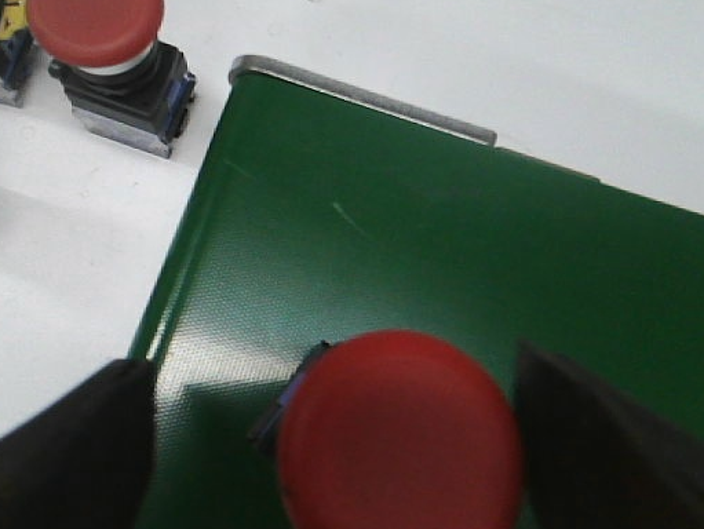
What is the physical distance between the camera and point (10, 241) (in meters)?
0.25

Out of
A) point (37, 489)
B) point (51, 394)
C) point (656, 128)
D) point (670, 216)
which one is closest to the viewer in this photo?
point (37, 489)

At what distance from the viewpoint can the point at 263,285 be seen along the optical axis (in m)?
0.18

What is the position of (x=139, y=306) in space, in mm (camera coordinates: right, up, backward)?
(-78, -15, -246)

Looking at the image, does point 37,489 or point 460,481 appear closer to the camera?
point 37,489

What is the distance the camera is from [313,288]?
18.6 cm

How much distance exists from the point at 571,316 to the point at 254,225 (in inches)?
3.61

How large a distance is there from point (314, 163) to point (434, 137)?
0.04m

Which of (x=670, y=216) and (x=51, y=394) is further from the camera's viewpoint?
(x=51, y=394)

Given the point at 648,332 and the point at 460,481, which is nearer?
the point at 460,481

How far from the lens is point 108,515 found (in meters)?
0.10

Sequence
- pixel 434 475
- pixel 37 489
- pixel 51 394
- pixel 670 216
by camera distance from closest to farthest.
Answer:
pixel 37 489 < pixel 434 475 < pixel 670 216 < pixel 51 394

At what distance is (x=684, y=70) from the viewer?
0.958 feet

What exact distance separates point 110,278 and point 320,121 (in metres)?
0.11

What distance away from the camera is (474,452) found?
0.11 metres

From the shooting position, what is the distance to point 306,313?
0.18 m

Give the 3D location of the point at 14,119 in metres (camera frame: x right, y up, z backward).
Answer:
(-0.130, 0.056, -0.257)

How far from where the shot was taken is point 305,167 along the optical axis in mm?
192

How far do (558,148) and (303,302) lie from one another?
5.79 inches

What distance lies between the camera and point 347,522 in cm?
10.7

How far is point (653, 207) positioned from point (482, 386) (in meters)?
0.11

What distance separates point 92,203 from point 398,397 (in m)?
0.18

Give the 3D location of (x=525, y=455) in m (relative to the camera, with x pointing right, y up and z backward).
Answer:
(0.030, -0.033, -0.121)
